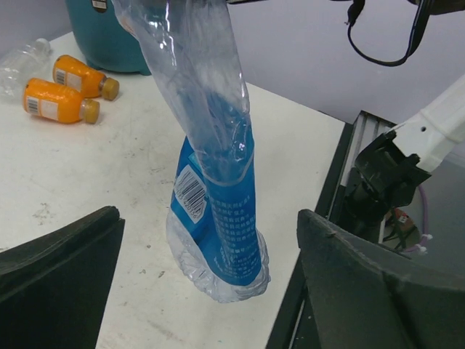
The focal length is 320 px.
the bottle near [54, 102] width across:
0.062 m.
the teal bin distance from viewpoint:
0.625 m.
